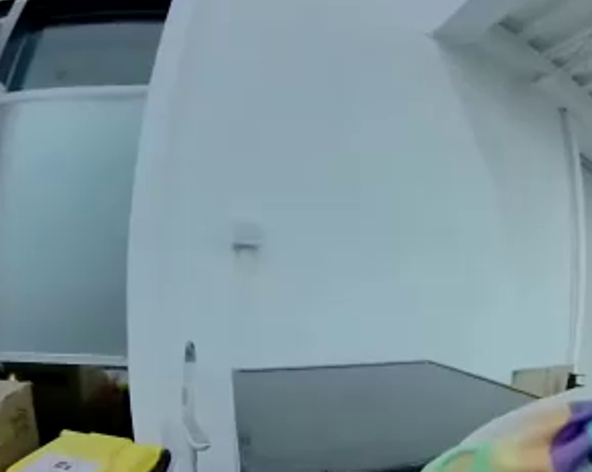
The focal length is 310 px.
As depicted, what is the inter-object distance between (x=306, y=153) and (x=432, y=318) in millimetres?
812

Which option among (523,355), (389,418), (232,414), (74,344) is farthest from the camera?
(523,355)

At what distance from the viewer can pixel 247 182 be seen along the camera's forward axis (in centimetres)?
106.7

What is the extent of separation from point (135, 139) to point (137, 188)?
494 millimetres

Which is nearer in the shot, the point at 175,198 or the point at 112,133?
the point at 175,198

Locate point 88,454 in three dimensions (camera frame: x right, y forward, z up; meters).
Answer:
(-0.628, 0.658, -0.585)

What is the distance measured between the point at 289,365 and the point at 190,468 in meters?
0.58

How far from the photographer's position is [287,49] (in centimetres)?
120.0

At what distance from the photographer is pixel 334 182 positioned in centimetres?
114.6

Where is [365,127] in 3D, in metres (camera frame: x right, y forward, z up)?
(0.264, 1.224, 0.437)

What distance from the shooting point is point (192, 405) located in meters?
0.48

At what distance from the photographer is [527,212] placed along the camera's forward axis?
1.42m

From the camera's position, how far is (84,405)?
3.940 ft

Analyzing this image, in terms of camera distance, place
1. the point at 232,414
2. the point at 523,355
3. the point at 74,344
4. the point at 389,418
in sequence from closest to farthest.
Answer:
the point at 389,418
the point at 232,414
the point at 74,344
the point at 523,355

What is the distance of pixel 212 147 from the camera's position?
1.06 metres

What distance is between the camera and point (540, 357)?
51.67 inches

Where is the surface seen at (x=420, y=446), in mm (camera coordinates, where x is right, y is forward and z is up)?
(154, 300, -253)

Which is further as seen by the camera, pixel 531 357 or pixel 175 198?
pixel 531 357

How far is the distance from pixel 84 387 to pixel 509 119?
259.2 cm

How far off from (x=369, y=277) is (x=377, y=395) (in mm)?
633

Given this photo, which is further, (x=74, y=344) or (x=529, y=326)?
(x=529, y=326)

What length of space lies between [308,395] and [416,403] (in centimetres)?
20.1

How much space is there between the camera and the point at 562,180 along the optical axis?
158.0cm
